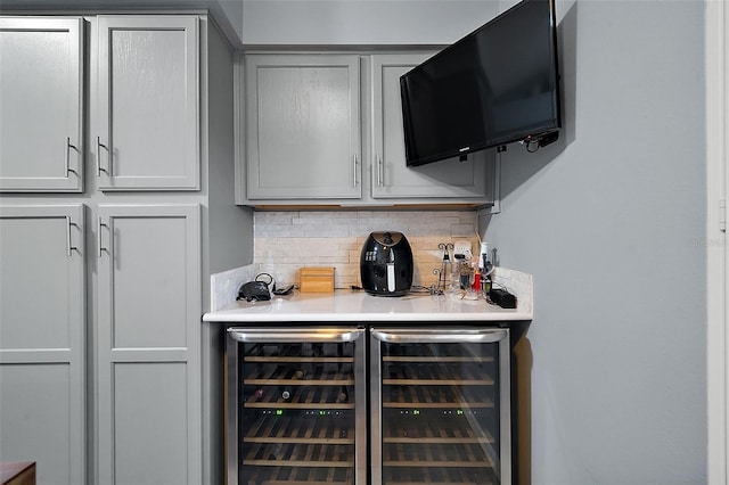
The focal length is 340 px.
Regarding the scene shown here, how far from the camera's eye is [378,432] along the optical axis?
153 cm

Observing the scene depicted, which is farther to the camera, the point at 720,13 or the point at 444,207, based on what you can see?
the point at 444,207

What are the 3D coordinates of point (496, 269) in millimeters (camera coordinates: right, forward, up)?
(733, 1896, -149)

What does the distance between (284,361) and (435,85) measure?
1493mm

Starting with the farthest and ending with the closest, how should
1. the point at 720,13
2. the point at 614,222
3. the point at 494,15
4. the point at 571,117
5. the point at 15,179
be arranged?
the point at 494,15 → the point at 15,179 → the point at 571,117 → the point at 614,222 → the point at 720,13

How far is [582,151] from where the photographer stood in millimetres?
1174

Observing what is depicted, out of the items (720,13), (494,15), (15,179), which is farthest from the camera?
(494,15)

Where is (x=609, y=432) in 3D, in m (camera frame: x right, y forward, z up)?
(0.76, 1.06, -0.59)

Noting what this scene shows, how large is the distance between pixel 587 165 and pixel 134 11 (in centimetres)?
196

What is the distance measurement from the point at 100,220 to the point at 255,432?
1173 millimetres

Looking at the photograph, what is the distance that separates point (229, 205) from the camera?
1788 mm

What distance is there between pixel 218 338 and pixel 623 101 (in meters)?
1.79

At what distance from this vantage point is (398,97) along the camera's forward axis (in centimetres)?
186

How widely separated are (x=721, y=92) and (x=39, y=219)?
7.63 ft

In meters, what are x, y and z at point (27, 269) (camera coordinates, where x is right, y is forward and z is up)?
(-1.45, 1.47, -0.12)

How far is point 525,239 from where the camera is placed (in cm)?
157

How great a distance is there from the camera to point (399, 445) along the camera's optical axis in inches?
62.2

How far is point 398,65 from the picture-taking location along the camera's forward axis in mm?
1853

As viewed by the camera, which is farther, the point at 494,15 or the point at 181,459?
the point at 494,15

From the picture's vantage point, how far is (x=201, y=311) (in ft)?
4.91

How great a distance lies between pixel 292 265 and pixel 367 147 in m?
0.90

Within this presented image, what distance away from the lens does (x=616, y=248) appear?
1.02 metres

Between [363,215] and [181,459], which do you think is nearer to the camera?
[181,459]
